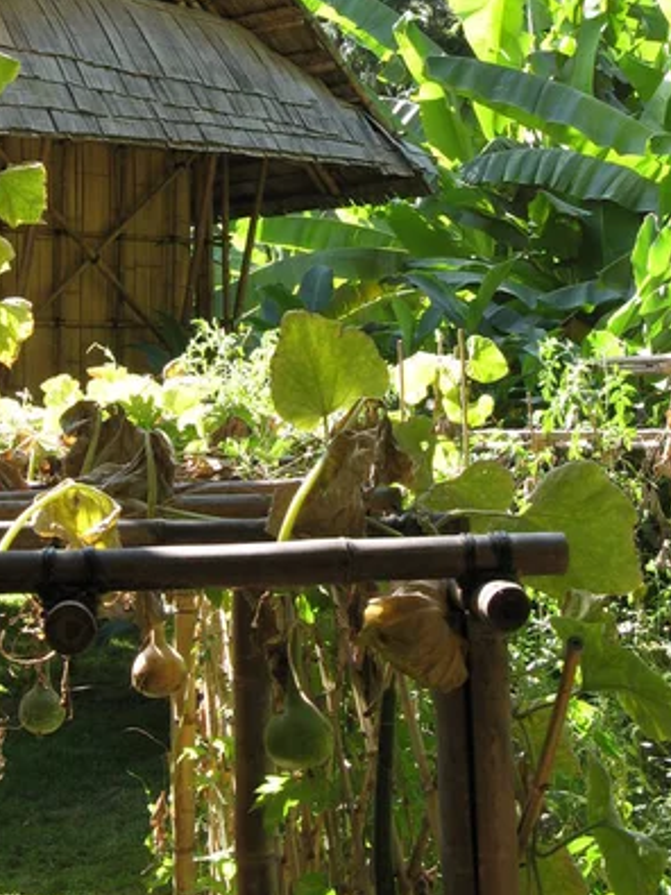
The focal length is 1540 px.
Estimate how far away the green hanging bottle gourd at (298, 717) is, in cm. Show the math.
Endpoints: (292, 676), (292, 769)
Actual size ≈ 7.9 cm
Size in the image = 769 - 676 = 93 px
Distance = focal length * actual size / size in the image = 1540 * 7.9 / 93 = 130.8 cm
